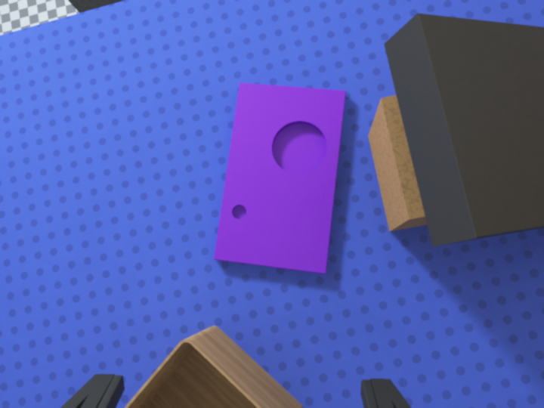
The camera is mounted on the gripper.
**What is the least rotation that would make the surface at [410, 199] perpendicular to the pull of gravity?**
0 degrees.

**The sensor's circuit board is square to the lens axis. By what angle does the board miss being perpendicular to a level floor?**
79 degrees.

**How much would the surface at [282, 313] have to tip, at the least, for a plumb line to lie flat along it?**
90 degrees.

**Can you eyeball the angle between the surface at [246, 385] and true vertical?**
0 degrees.

